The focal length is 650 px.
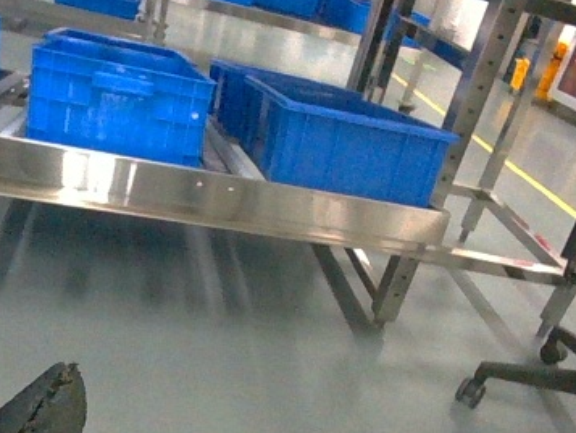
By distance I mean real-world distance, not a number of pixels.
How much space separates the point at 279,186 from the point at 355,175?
158 millimetres

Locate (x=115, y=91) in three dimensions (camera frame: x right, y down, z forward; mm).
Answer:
(-299, -216, 1135)

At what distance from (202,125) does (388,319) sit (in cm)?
72.0

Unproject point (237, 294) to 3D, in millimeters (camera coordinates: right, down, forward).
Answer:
(-120, 192, 1568)

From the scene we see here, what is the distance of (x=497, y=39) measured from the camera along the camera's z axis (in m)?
1.327

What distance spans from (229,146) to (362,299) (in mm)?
541

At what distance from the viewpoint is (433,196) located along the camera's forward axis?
4.721ft

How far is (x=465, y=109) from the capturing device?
1.385 meters

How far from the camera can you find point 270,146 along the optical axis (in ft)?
4.271

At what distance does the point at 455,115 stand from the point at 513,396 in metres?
0.652

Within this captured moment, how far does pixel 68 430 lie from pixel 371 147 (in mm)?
1212

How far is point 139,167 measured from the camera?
1168 mm

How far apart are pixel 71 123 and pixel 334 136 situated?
1.578 ft

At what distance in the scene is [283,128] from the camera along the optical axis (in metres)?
1.229

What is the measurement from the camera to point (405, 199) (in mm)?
1334

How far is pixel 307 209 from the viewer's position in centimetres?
127.1

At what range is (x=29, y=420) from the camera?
0.081m

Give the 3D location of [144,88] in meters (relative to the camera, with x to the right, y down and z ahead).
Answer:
(-0.249, -0.222, 1.140)
